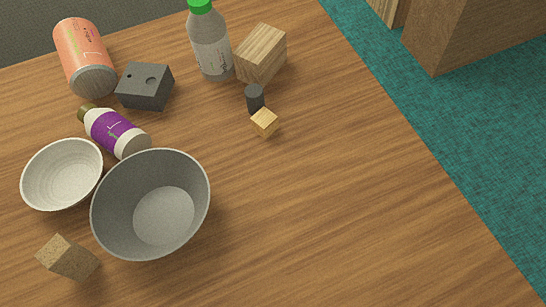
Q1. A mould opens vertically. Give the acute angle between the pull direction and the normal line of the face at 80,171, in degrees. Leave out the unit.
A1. 0

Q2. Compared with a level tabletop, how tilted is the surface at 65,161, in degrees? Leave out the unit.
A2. 40

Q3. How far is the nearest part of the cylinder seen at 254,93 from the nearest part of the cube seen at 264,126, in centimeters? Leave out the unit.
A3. 0.6

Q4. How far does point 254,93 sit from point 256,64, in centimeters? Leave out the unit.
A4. 4.3

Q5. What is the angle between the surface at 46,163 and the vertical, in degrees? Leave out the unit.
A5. 36

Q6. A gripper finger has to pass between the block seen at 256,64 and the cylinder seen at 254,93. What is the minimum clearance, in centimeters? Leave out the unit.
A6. 2.2

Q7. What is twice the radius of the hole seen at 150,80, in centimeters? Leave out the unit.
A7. 1.5

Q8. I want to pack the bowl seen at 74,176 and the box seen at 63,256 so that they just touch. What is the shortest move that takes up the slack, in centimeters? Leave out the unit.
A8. 4.8

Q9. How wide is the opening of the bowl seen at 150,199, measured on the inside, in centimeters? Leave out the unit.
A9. 13.3

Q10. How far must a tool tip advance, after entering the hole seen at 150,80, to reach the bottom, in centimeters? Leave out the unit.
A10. 0.4

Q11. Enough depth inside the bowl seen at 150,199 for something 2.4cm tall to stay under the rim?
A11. yes

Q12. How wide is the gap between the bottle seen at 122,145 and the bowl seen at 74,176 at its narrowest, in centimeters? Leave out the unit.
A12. 0.5

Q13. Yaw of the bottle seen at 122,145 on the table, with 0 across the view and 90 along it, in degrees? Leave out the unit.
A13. 37

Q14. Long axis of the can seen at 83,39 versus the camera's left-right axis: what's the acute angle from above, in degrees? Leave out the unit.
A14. 61

